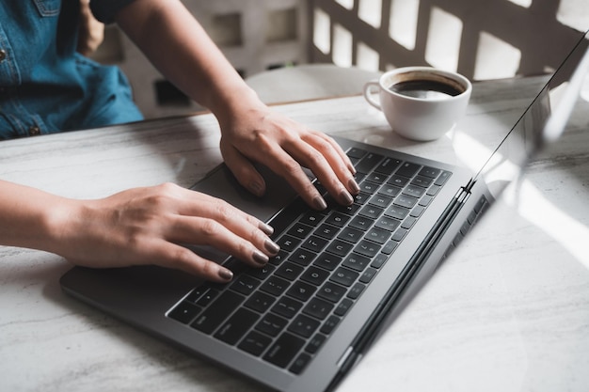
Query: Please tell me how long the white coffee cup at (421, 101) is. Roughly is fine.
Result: 11 cm.
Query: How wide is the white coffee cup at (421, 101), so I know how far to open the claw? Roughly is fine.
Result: 8 cm.
